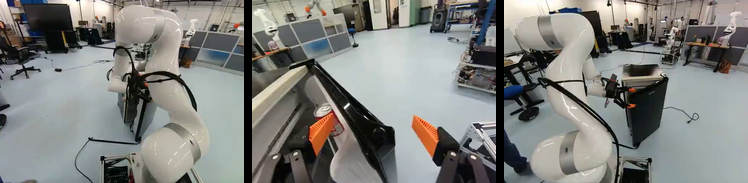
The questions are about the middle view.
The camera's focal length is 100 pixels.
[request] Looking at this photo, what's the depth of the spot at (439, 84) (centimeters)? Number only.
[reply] 144.0
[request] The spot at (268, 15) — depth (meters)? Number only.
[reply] 5.519
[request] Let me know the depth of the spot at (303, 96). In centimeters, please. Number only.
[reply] 46.5
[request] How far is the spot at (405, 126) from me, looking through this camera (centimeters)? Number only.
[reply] 98.6
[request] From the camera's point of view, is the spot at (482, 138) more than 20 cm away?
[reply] yes
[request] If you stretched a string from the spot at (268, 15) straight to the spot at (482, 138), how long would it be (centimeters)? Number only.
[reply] 941.1
